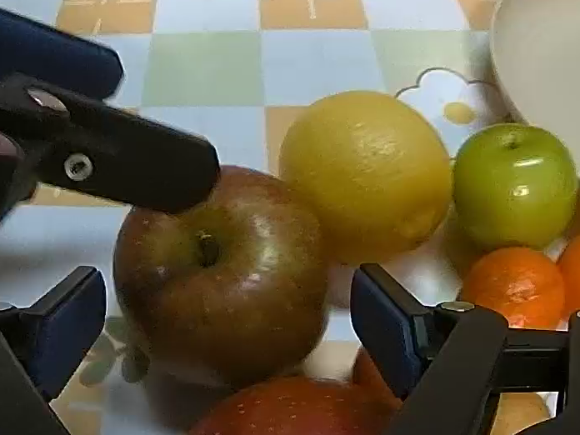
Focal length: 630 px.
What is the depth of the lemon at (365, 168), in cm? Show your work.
True size ≈ 5.7 cm
Endpoints: (321, 98), (417, 248)
Size in pixels = √((417 − 321)² + (248 − 98)²) = 178 px
Distance from the camera = focal length × true size / size in pixels = 630 × 5.7 / 178 = 20.2 cm
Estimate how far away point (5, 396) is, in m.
0.069
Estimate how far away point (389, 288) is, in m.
0.117
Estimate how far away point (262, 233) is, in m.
0.140
